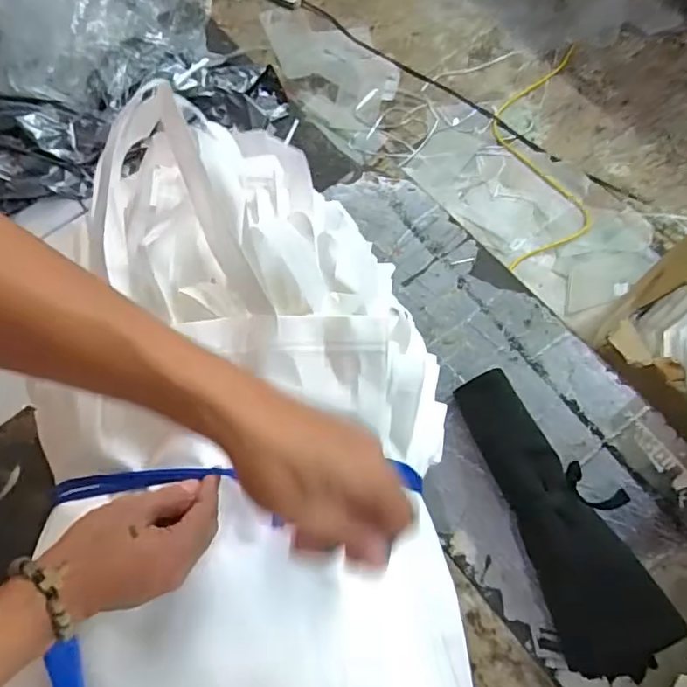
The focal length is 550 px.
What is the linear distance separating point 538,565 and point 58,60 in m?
1.420

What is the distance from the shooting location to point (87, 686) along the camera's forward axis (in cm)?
38.9

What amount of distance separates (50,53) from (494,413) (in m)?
1.298

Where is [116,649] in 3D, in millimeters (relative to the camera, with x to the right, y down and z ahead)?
(-167, 226, 402)

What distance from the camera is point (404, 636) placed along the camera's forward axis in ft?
1.463

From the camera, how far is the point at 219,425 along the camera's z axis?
26.8 centimetres

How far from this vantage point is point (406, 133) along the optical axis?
1.383 metres

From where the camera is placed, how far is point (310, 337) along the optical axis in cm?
44.8

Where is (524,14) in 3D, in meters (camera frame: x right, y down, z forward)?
(0.482, -0.875, 1.452)

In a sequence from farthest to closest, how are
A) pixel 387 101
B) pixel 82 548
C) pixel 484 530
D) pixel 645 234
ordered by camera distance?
pixel 387 101
pixel 645 234
pixel 484 530
pixel 82 548

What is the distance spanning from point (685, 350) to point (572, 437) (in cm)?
17.4

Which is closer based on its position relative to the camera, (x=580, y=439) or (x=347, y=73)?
(x=580, y=439)

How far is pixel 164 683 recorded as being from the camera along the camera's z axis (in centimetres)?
39.8

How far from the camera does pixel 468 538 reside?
62.9cm

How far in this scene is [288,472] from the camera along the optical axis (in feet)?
0.901

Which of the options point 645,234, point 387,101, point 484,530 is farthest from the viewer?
point 387,101

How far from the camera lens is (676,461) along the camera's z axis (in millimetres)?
627

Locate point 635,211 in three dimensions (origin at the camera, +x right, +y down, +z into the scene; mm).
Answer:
(665, -301, 1242)

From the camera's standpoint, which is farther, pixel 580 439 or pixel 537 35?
pixel 537 35

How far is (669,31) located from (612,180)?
0.483 meters

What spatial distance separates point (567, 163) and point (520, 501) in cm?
98.4

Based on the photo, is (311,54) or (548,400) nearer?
(548,400)

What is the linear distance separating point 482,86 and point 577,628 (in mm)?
1272
